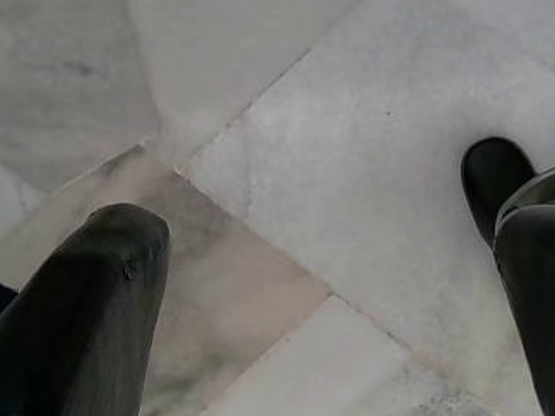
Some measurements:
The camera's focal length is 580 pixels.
Range to the spot at pixel [404, 133]?

60.5 centimetres

How far is the spot at pixel [283, 67] from me, looking through this camera?

63.2 centimetres

Looking at this photo, what's the depth of the spot at pixel [214, 10]?

64.6 centimetres

How far does the spot at pixel [211, 158] lie from the point of view of this shot?

67.3 centimetres

What is the distance between the spot at pixel [298, 338] and the spot at pixel [214, 10], measured point to point?

38.7 centimetres

Let me know the depth of the spot at pixel [325, 211].

64.1 centimetres

Compute the depth of the spot at pixel [298, 338] in camera coordinates.

67.2 centimetres

